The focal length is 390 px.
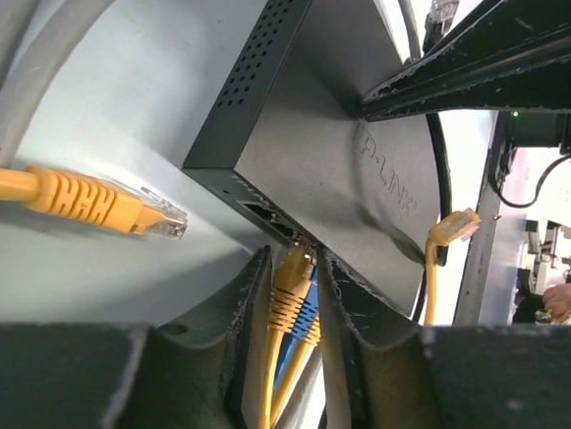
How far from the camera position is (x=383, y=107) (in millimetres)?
154

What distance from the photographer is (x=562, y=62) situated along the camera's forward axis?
10.4 centimetres

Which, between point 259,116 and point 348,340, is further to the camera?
point 259,116

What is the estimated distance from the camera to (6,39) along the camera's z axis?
86 mm

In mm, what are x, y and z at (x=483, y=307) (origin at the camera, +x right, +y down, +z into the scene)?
(275, 129, 548)

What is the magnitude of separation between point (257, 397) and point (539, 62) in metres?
0.12

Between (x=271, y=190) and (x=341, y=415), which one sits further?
(x=271, y=190)

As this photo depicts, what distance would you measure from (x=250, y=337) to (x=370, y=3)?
0.15m

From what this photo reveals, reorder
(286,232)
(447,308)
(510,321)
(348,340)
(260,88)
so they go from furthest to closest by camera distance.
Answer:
(510,321) → (447,308) → (286,232) → (260,88) → (348,340)

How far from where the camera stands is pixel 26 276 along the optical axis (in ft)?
0.32

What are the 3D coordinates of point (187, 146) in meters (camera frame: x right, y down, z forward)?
(-0.033, -0.023, 0.129)

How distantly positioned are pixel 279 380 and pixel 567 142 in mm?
507

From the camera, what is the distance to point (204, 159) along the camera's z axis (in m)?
0.12

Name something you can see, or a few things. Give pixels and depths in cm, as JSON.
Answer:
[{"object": "yellow plug", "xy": [293, 277], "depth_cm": 15.4}, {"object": "blue plug", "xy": [311, 307], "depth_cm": 16.0}]

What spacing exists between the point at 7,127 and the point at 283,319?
0.11 m

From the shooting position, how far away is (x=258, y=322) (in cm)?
11.1

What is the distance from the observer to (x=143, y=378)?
40mm

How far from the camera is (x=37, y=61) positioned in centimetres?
8.1
